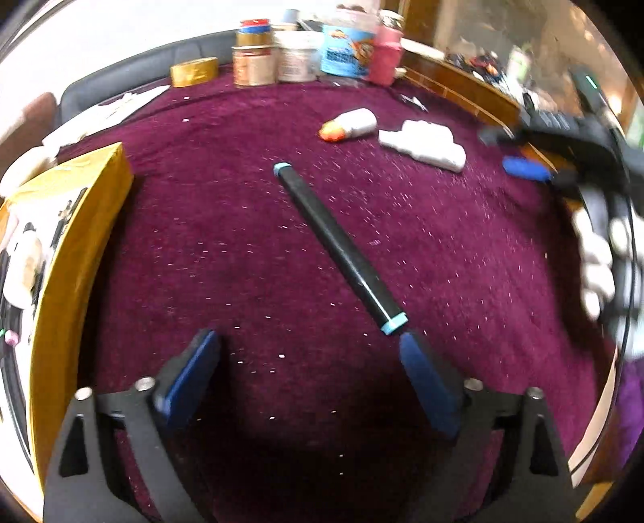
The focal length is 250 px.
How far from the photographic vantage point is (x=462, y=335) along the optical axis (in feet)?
0.42

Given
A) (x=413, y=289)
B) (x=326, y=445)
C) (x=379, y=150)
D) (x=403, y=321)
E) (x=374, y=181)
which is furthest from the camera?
(x=379, y=150)

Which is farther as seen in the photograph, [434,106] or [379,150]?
[434,106]

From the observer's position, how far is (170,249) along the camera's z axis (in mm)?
145

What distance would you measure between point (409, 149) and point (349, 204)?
0.12 m

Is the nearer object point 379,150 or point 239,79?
point 379,150

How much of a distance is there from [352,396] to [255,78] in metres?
0.45

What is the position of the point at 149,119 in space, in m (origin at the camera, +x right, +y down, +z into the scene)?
(-0.248, -0.224, 0.274)

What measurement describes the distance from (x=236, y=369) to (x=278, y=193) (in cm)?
12.8

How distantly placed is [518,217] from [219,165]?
0.32 meters

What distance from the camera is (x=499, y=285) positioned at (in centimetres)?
15.1

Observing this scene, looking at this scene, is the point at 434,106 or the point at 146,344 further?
the point at 434,106

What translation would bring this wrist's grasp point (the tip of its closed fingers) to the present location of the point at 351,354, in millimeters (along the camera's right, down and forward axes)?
(21, 11, -12)

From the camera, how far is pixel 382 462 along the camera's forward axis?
3.42 inches

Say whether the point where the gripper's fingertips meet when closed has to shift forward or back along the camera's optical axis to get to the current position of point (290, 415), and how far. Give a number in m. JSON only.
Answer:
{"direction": "back", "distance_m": 0.031}

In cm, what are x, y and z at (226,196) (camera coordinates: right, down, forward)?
(-6.4, -5.2, 17.6)

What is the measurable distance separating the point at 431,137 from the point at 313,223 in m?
0.19

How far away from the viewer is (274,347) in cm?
11.8

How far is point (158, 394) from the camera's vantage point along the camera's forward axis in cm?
6.3

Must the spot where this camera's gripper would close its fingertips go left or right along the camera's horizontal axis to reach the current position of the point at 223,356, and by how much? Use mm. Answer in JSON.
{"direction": "left", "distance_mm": 43}

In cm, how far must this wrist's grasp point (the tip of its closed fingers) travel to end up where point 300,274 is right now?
3.2

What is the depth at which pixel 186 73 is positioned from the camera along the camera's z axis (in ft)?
1.17

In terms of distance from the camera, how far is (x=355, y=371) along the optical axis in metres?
0.11

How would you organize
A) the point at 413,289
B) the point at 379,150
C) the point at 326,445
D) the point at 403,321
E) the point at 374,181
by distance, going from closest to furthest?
the point at 326,445 < the point at 403,321 < the point at 413,289 < the point at 374,181 < the point at 379,150

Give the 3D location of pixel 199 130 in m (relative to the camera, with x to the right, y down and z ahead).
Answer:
(-0.130, -0.158, 0.241)

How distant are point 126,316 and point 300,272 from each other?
0.11 m

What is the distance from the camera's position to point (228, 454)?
3.33 inches
